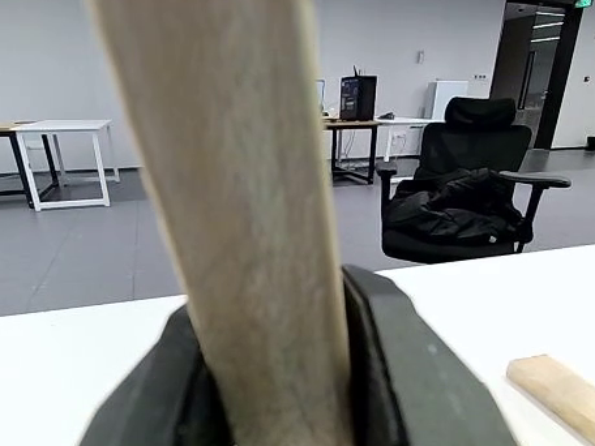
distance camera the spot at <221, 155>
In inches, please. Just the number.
2.1
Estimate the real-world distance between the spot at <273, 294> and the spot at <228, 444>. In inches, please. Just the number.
1.3
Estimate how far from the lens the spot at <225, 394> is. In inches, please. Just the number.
2.5
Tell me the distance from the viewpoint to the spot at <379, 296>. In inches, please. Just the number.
2.8
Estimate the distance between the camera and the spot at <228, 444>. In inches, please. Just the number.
2.7
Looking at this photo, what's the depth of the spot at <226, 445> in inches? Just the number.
2.6
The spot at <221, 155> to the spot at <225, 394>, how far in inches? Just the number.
1.5
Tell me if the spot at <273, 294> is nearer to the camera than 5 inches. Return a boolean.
True
